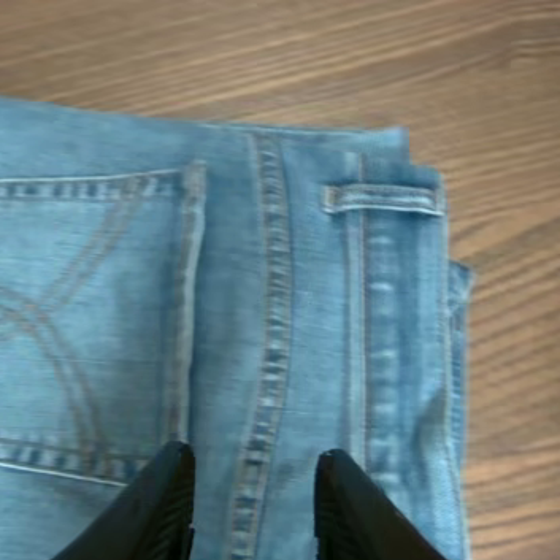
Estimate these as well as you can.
Input: Is the denim near <107, 284> positioned less than 10 inches from the arm's fingertips? Reply YES or NO.
Output: YES
